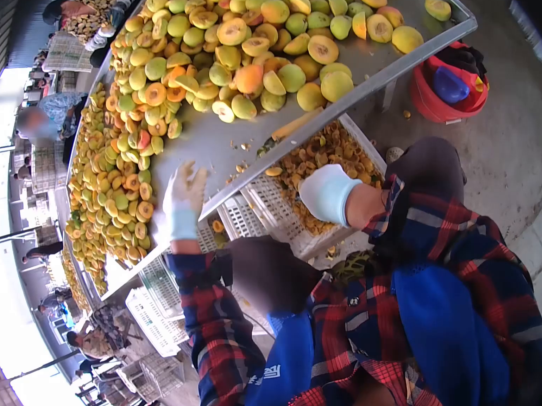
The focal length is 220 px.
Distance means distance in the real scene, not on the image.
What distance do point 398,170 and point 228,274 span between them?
346 mm

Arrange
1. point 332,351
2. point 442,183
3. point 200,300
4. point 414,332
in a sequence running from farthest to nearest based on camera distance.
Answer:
point 200,300 > point 442,183 > point 332,351 > point 414,332

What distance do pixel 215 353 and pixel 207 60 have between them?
61.4 cm

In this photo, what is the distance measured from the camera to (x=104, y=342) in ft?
4.696

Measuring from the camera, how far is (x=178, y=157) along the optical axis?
57.3 cm

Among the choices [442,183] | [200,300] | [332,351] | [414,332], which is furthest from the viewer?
[200,300]

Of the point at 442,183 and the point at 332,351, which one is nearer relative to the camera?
the point at 332,351

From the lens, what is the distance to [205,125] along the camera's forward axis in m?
0.514

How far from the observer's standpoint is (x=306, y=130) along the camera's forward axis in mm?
351

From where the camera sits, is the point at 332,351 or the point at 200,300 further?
the point at 200,300

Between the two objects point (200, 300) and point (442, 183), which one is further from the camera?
point (200, 300)

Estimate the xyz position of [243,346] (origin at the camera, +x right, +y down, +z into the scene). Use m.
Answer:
(-0.040, 0.234, 0.294)

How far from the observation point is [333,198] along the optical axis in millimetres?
289

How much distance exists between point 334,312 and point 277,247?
23.8cm

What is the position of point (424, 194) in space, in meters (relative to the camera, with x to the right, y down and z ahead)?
(0.201, -0.012, 0.230)

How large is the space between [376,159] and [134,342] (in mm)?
3237

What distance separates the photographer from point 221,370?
0.711ft

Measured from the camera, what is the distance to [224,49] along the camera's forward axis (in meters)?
0.342

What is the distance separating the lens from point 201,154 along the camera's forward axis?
52.9 centimetres

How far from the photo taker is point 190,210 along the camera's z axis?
0.352 meters

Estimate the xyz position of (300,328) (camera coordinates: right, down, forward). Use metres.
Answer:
(0.045, 0.177, 0.269)

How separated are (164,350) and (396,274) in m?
1.692

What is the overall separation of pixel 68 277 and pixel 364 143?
11.246ft
